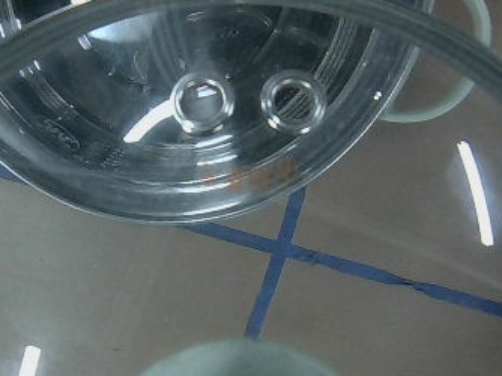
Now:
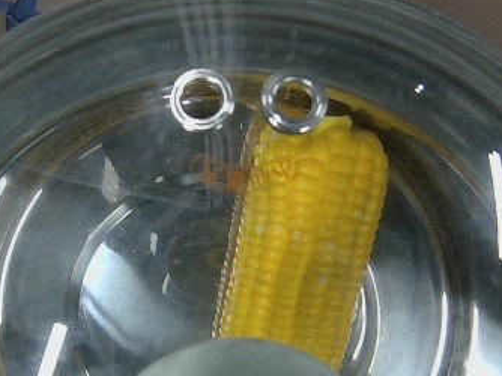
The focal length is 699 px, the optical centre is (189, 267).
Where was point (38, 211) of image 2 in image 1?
out of view
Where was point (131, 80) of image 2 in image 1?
out of view
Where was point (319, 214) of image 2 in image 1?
out of view
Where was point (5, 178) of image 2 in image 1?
out of view
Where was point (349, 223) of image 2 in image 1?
out of view
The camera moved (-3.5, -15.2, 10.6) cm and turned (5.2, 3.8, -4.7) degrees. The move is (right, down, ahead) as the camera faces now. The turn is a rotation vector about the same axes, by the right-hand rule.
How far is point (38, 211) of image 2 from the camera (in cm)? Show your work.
Same point in image 1: out of view, so can't triangulate
Depth by eye ≈ 25.3 cm
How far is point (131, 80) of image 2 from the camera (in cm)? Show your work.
Same point in image 1: out of view, so can't triangulate
Depth by eye ≈ 19.6 cm
